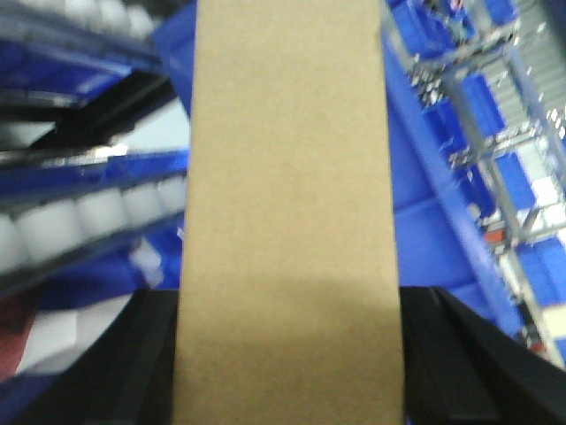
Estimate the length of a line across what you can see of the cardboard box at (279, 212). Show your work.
Actual size ≈ 4.7 cm
Endpoints: (187, 212), (392, 212)
Size in the image = 392 − 187 = 205 px
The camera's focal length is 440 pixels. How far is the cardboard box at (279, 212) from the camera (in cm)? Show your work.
Distance from the camera = focal length × actual size / size in the image = 440 × 4.7 / 205 = 10.1 cm
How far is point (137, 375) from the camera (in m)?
0.075
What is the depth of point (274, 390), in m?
0.090
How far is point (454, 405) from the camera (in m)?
0.071
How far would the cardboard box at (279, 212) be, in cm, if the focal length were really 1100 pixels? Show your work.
Distance from the camera = focal length × actual size / size in the image = 1100 × 4.7 / 205 = 25.2 cm
